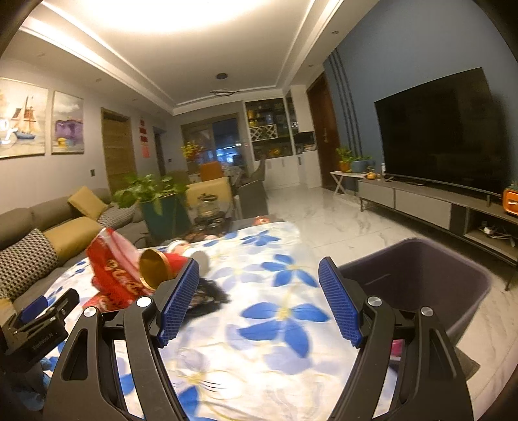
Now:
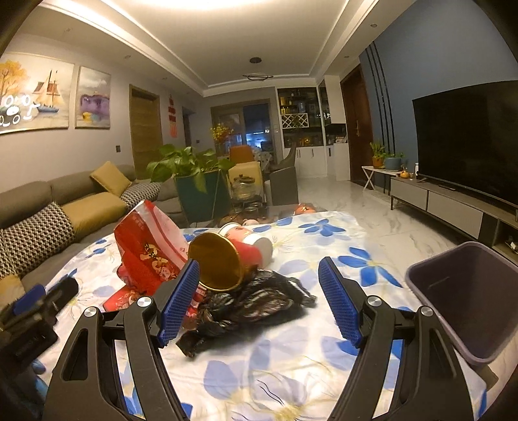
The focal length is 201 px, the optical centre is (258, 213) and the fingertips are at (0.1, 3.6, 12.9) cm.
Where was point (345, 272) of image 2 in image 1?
[264, 275]
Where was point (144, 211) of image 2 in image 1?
[106, 236]
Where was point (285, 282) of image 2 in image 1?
[206, 284]
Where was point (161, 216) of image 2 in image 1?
[119, 238]
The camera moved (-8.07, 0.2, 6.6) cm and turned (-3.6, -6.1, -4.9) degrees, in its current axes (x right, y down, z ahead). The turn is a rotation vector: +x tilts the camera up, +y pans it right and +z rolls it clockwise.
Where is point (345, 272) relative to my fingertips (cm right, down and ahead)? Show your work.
Same point in image 1: (264, 275)
Lens distortion: too large to triangulate
Depth ~ 23.5 cm
Right of the camera ~ 11.2 cm
Down from the camera ~ 7.7 cm
Offset = (right, down, depth) - fingertips = (11.2, 7.7, 23.5) - (0.1, 3.6, 12.9) = (11.1, 4.1, 10.6) cm
Between the fingers? no
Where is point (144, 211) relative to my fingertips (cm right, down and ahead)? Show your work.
Same point in image 1: (106, 236)
Lens distortion: too large to triangulate
Depth ~ 19.0 cm
Right of the camera ~ -12.2 cm
Down from the camera ~ -0.1 cm
Offset = (right, down, depth) - fingertips = (-12.2, -0.1, 19.0) - (0.1, 3.6, 12.9) = (-12.3, -3.7, 6.1) cm
Between the fingers? no
